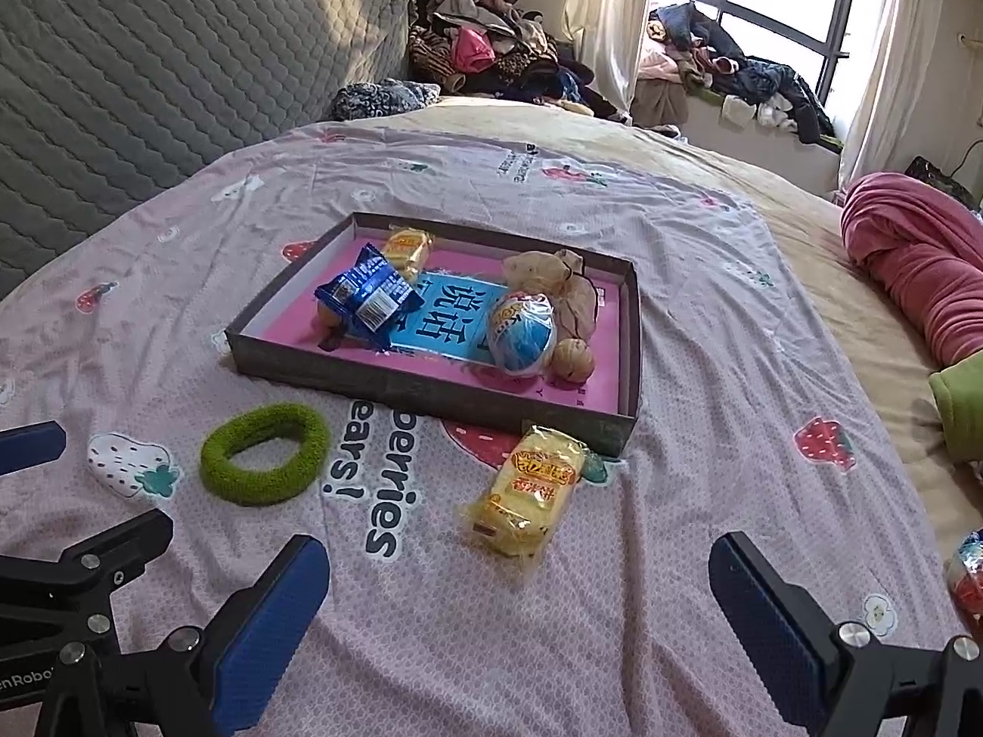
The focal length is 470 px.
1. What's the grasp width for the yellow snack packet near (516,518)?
Best guess: 0.041 metres.
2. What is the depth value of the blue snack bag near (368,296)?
Roughly 0.325 metres.
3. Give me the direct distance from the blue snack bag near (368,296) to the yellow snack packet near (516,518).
My estimate is 0.204 metres.
